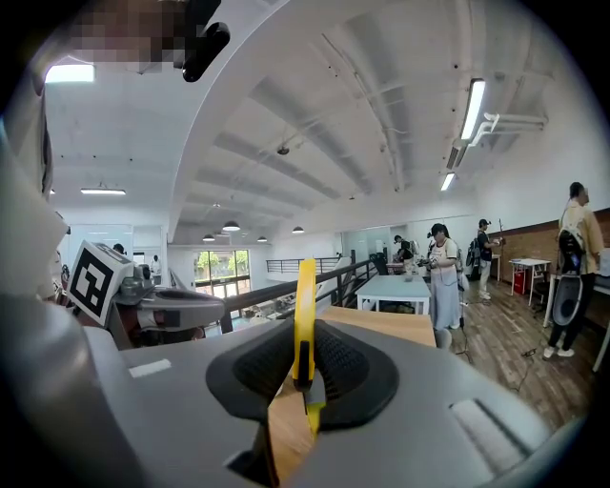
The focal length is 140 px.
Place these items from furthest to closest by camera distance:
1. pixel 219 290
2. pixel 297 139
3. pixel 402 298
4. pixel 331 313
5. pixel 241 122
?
pixel 219 290
pixel 297 139
pixel 241 122
pixel 402 298
pixel 331 313

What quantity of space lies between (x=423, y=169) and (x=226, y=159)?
540.4cm

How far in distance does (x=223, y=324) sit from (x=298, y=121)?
122.94 inches

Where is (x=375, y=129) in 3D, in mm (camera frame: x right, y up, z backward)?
(1396, 2361, -2228)

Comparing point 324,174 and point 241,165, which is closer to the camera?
point 241,165

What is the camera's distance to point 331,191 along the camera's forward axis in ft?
17.879

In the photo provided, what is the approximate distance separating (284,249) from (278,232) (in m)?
1.026

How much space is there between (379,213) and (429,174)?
2315mm

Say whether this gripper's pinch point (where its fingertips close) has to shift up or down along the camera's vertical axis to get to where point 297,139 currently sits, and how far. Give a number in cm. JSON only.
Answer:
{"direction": "up", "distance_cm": 230.6}

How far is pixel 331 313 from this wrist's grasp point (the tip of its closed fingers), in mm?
1103

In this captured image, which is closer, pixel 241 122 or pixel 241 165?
pixel 241 122

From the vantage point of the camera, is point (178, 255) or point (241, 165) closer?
point (241, 165)

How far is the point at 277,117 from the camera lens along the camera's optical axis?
206.7 centimetres

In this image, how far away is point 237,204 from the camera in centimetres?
536.7

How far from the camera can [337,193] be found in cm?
578.1

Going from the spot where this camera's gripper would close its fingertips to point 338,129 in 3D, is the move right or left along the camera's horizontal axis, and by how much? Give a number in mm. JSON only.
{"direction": "right", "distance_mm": 681}

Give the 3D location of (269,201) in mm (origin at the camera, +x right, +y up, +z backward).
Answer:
(-1485, 1905, -5738)

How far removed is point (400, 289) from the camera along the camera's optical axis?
4.869 feet

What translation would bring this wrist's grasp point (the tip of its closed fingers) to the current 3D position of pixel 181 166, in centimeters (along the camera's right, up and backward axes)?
(-120.3, 85.0, -93.7)

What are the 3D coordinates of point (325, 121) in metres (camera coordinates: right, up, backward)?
(0.381, 2.348, -2.169)

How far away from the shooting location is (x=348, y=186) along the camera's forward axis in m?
5.036

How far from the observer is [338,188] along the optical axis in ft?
17.131

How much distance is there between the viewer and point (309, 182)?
4547mm

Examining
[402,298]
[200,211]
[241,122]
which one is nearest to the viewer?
[402,298]

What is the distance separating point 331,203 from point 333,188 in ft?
4.209

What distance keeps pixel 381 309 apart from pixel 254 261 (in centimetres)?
697.8

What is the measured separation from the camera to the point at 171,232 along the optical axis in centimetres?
338.1
